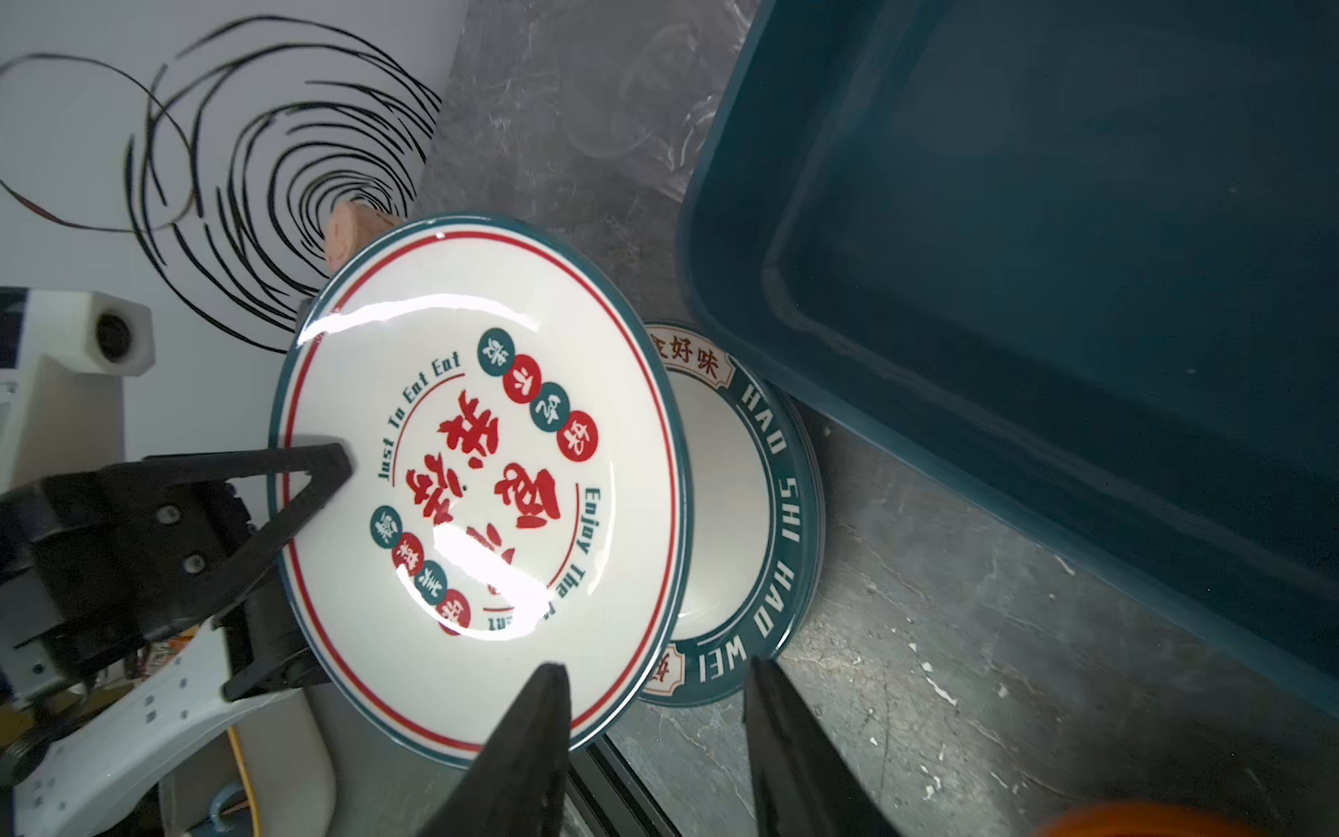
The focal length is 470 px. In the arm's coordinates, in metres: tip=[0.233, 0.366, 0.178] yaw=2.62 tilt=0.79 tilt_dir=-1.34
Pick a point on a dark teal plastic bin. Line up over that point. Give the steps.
Dark teal plastic bin: at (1011, 222)
Going straight down, the gripper lands at: (828, 552)
Gap right in the image ≈ 0.075 m
Gap up in the image ≈ 0.133 m
Image right, in the arm's axes = (cos(yaw), sin(yaw)) = (cos(2.62), sin(2.62)) = (-0.867, 0.498)
Image up, in the arm's axes = (-sin(yaw), cos(yaw)) = (-0.498, -0.867)
Move = gap right × image right + gap up × image up = 0.075 × (-0.867, 0.498) + 0.133 × (-0.498, -0.867) = (-0.131, -0.078) m
New position = tip + move = (0.233, 0.366) + (-0.131, -0.078) = (0.102, 0.288) m
Distance to move = √((-0.131)² + (-0.078)²) = 0.152 m
Already lined up (within 0.02 m)? 0.152 ≥ 0.02, so no
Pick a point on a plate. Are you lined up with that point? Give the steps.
Plate: at (495, 550)
Going straight down, the gripper lands at: (828, 552)
Gap right in the image ≈ -0.107 m
Gap up in the image ≈ 0.005 m
Image right, in the arm's axes = (cos(yaw), sin(yaw)) = (cos(2.62), sin(2.62)) = (-0.867, 0.498)
Image up, in the arm's axes = (-sin(yaw), cos(yaw)) = (-0.498, -0.867)
Move = gap right × image right + gap up × image up = -0.107 × (-0.867, 0.498) + 0.005 × (-0.498, -0.867) = (0.090, -0.058) m
New position = tip + move = (0.233, 0.366) + (0.090, -0.058) = (0.323, 0.308) m
Distance to move = √(0.090² + (-0.058)²) = 0.107 m
Lined up (within 0.02 m)? 0.107 ≥ 0.02, so no
